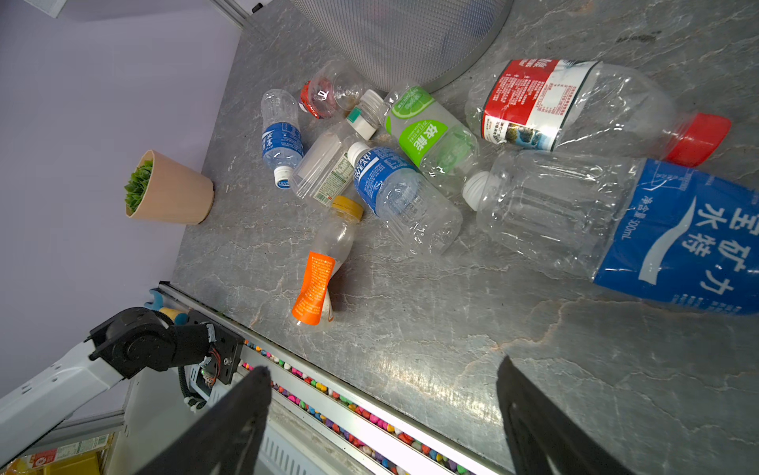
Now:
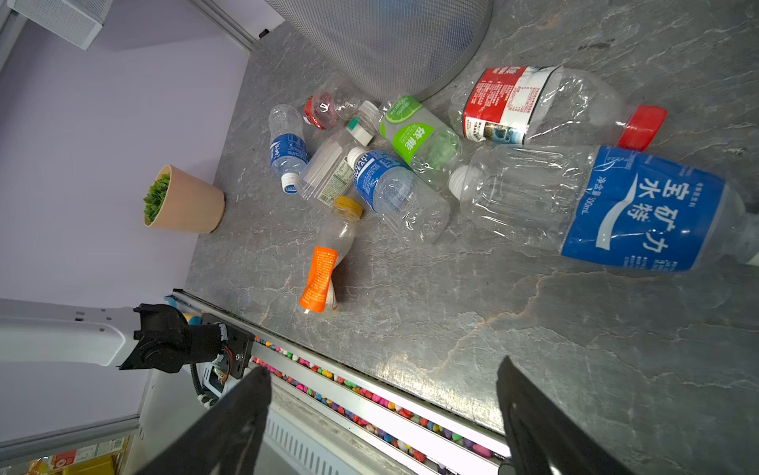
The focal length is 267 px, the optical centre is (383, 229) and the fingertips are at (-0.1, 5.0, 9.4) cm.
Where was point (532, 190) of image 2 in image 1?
[562, 206]
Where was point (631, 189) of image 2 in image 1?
[686, 214]
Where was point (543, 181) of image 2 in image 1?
[575, 196]
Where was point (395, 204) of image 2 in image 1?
[398, 209]
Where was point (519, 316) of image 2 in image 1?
[538, 345]
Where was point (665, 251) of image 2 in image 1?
[729, 293]
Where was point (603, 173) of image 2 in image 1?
[650, 193]
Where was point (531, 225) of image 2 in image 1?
[558, 246]
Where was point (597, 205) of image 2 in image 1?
[641, 230]
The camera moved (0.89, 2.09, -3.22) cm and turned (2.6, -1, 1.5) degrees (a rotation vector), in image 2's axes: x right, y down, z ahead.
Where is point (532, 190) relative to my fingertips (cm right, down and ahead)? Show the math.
Match in image 1: (562, 206)
Lens distortion: small
Without the rotation = (562, 206) rotated by (-2.6, 1, -1.5) degrees = (568, 213)
Disparity in x = 568 - 532 = 36 px
Pixels from centre = 568 - 383 = 185 px
Depth = (focal length * move right - pixels from centre * move ahead) / disparity = (267 * 0.89 - 185 * (-3.22)) / 36 = (237.63 - (-595.7)) / 36 = 833.33 / 36 = 23.1 cm
Right of the camera: about 12.9 cm
Down from the camera: about -3.1 cm
From the fingertips = (right, down, depth) - fingertips = (12.9, -3.1, 23.1) - (-0.1, 5.0, 9.4) = (13.0, -8.1, 13.7) cm
Would closing now pinch that exact spot? no
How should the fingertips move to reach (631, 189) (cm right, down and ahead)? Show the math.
Match in image 1: (686, 214)
Lens distortion: small
Without the rotation = (686, 214) rotated by (-2.6, 1, -1.5) degrees = (696, 218)
Disparity in x = 696 - 631 = 65 px
Pixels from centre = 696 - 383 = 313 px
Depth = (focal length * move right - pixels from centre * move ahead) / disparity = (267 * 0.89 - 313 * (-3.22)) / 65 = (237.63 - (-1007.86)) / 65 = 1245.49 / 65 = 19.2 cm
Right of the camera: about 17.8 cm
Down from the camera: about -2.7 cm
From the fingertips = (right, down, depth) - fingertips = (17.8, -2.7, 19.2) - (-0.1, 5.0, 9.4) = (17.9, -7.7, 9.8) cm
Would closing now pinch that exact spot? no
